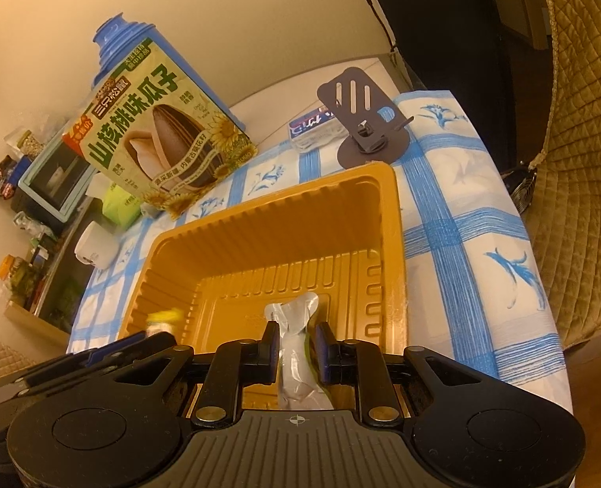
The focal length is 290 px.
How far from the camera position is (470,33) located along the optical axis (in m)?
0.475

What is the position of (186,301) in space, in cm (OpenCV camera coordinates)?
(-13.0, 6.6, 31.6)

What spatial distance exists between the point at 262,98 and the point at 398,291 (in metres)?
0.600

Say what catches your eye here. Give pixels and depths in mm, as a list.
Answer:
- silver snack packet [294,340]: 196 mm

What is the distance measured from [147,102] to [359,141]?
0.288 m

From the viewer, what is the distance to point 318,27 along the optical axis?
0.782 metres

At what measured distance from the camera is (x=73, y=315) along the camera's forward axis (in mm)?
1043

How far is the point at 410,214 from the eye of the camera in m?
0.242

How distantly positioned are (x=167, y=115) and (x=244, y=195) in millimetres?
163

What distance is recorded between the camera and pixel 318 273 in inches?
10.07

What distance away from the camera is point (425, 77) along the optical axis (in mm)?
615

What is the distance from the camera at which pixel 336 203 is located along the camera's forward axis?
0.220 metres

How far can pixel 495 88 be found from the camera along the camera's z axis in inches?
22.63

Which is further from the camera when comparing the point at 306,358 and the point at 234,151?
the point at 234,151

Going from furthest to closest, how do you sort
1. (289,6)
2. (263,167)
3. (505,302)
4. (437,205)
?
(289,6)
(263,167)
(437,205)
(505,302)

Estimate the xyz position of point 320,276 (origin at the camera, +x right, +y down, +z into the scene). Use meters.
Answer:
(0.017, 0.028, 0.254)

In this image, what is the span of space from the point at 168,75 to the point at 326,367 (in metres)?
0.397

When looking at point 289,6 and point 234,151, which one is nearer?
point 234,151
